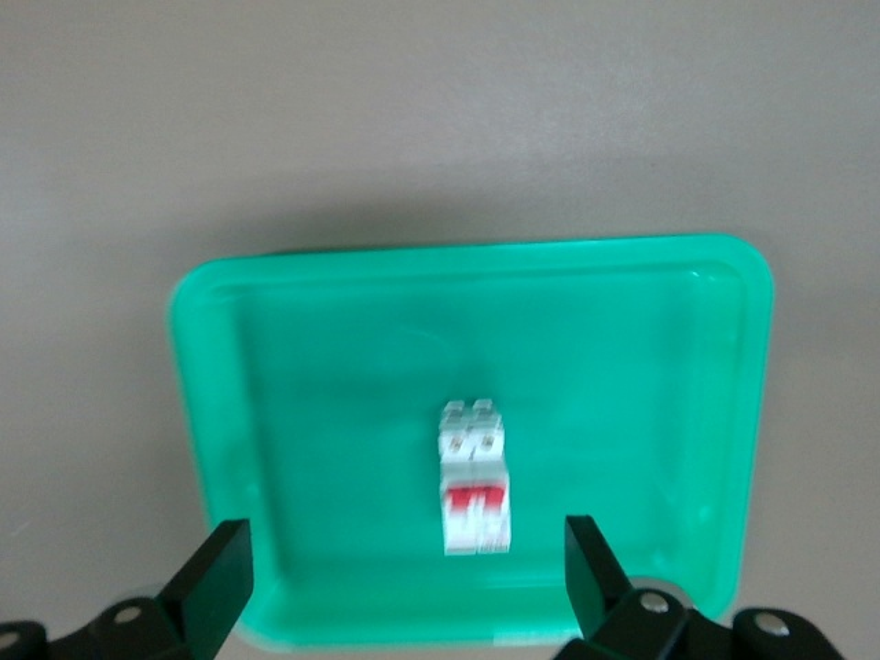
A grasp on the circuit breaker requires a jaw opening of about 3.6 cm.
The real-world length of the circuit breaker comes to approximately 8.6 cm.
